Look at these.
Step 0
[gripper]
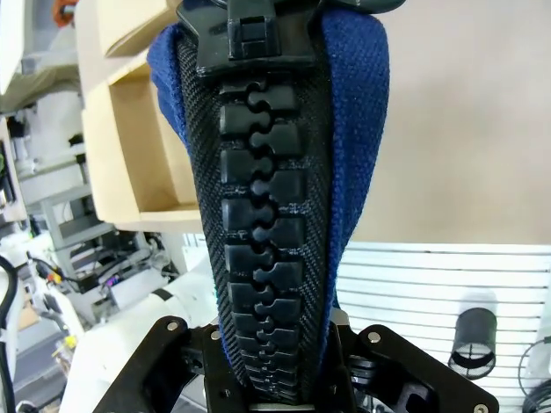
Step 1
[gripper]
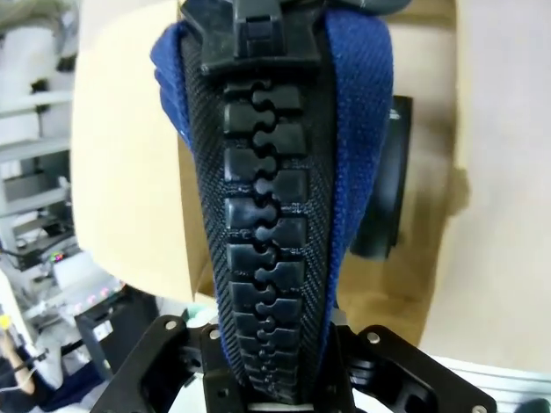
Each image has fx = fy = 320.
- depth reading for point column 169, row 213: 9.4 in
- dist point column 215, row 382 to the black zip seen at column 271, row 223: 2.1 in
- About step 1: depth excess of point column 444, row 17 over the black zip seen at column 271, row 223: 4.9 in
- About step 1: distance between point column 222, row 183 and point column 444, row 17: 9.1 in
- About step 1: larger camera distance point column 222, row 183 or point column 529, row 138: point column 529, row 138
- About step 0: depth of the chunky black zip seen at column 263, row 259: 2.5 in
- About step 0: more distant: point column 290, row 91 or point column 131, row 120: point column 131, row 120
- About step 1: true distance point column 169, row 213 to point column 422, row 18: 9.7 in
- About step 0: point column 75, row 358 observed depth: 18.1 in
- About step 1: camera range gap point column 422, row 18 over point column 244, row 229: 5.2 in
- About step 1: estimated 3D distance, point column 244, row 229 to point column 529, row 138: 9.3 in
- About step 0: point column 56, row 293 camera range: 70.4 in
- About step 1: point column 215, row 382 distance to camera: 3.1 in
